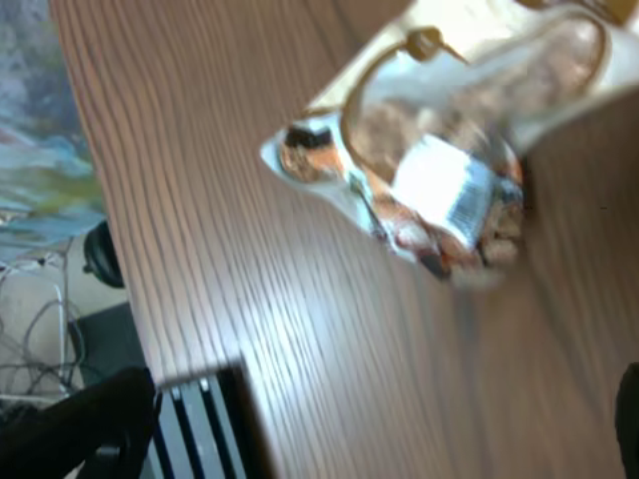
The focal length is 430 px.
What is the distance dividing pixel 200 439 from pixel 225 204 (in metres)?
0.147

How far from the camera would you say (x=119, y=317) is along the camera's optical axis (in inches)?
48.38

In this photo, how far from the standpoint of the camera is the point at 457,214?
0.208m

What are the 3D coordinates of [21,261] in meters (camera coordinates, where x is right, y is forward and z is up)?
(-0.845, 1.308, -0.063)

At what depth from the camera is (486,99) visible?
0.218 meters

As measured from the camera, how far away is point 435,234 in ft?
0.709

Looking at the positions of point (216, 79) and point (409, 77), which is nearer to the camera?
point (409, 77)

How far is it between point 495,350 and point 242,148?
0.660ft

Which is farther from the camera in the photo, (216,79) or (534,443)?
(216,79)

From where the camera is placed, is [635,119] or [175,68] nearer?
[635,119]

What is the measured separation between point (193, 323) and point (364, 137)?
164mm

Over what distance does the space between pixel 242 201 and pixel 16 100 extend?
0.461 metres

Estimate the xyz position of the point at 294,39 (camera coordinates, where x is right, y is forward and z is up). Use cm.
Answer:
(-1.5, 27.9, 12.8)

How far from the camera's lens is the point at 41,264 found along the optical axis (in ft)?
4.249

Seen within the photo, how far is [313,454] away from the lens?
27.1 centimetres

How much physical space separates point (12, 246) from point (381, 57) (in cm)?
124.0

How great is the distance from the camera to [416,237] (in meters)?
0.219

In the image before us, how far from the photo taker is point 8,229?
104.2 centimetres

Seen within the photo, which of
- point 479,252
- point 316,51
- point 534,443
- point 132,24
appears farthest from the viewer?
point 132,24

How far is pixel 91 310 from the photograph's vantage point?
4.113 feet

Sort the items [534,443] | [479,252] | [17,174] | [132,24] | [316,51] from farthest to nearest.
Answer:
[17,174], [132,24], [316,51], [534,443], [479,252]

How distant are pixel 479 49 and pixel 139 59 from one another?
8.85 inches

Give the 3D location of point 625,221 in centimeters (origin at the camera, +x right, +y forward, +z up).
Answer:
(17.3, 22.8, 1.0)
